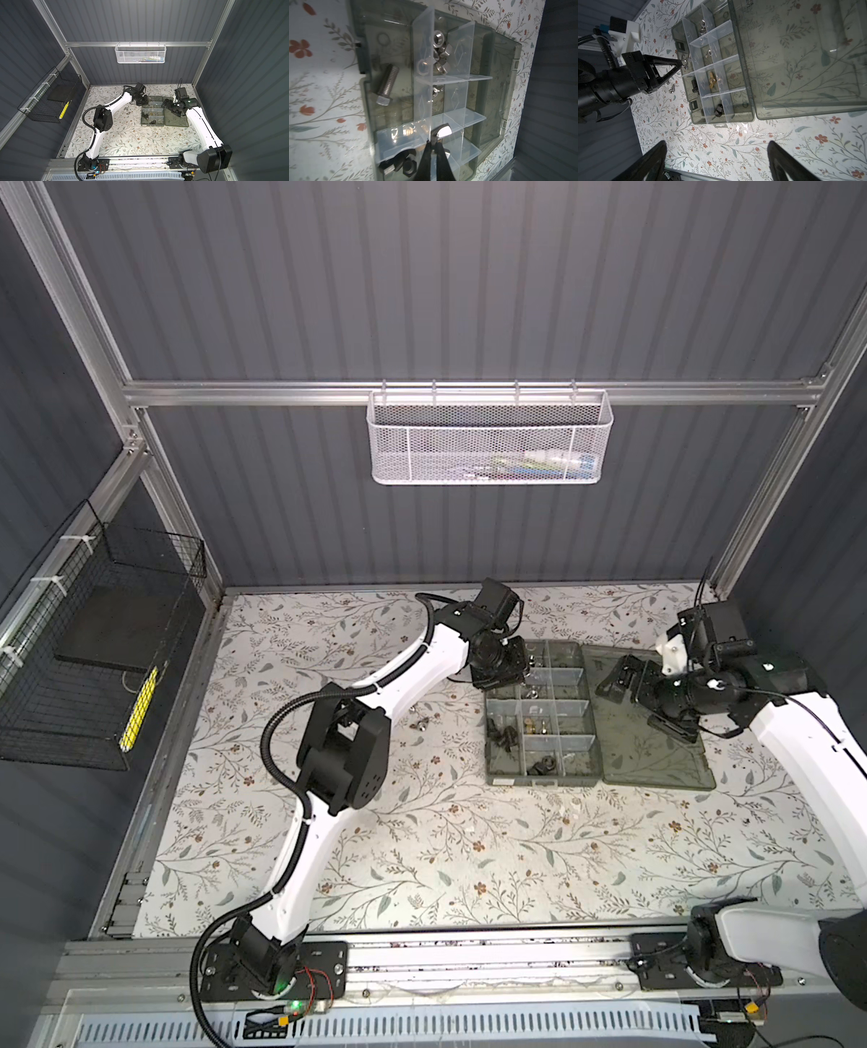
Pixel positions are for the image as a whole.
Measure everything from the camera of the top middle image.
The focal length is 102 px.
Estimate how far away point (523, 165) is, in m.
0.51
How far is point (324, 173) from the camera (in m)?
0.13
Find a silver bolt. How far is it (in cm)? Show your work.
Position in the image: (386, 85)
Edges: (381, 105), (392, 65)
Size in the image = √((392 − 381)² + (105 − 65)²) = 41 px
True size ≈ 5.0 cm
Distance from the camera = focal length × true size ÷ size in the image = 102 × 5.0 ÷ 41 = 12.4 cm
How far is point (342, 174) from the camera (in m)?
0.14
